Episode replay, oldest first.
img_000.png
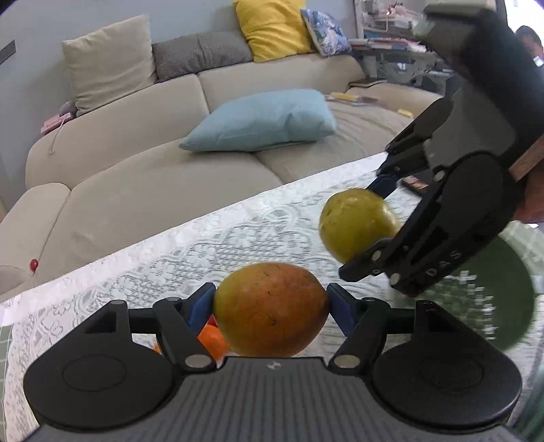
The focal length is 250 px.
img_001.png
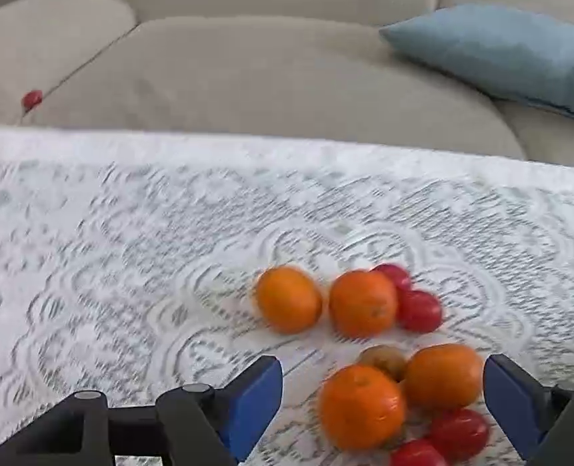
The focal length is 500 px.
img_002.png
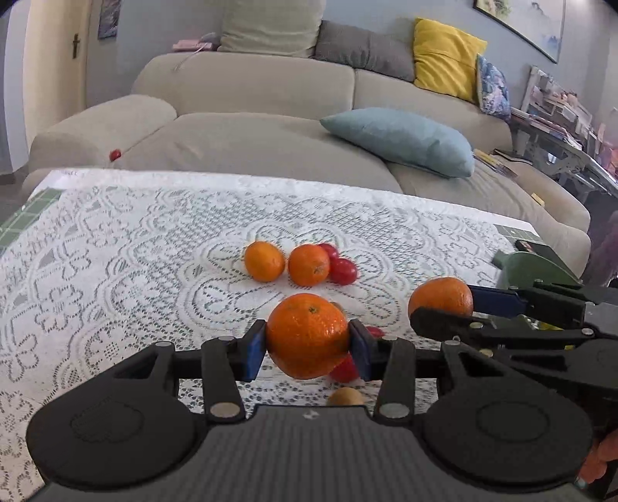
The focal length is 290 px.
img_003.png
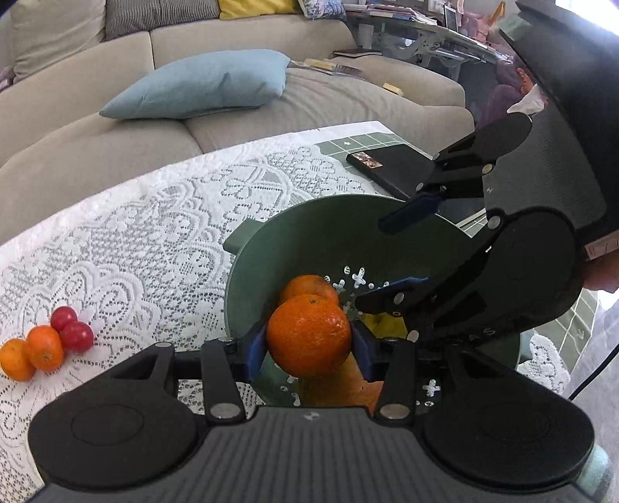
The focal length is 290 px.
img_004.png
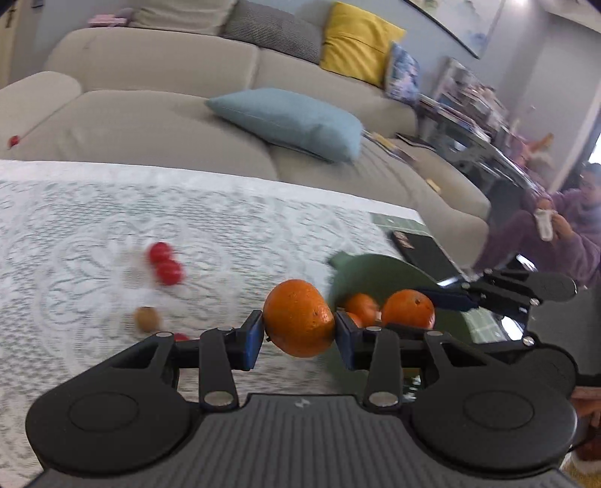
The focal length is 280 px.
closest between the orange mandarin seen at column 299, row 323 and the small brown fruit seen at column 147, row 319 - the orange mandarin
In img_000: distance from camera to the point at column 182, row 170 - 65.9 cm
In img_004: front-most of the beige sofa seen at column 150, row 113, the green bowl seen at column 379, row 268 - the green bowl
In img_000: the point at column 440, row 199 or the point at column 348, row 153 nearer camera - the point at column 440, row 199
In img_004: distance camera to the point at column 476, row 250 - 110.5 cm
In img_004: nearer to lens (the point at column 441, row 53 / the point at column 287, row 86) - the point at column 287, row 86
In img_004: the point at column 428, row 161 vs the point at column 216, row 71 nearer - the point at column 216, row 71
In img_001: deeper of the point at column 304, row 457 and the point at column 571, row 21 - the point at column 571, row 21
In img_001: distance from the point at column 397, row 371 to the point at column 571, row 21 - 126.2 cm
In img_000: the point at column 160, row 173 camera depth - 66.9 cm
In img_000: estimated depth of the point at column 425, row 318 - 7.5 cm
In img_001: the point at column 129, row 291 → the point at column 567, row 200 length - 44.5 cm
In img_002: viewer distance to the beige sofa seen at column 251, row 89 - 103.0 cm
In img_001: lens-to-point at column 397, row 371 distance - 26.8 cm
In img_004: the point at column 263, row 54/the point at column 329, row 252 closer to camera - the point at column 329, row 252
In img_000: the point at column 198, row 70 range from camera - 100.8 cm
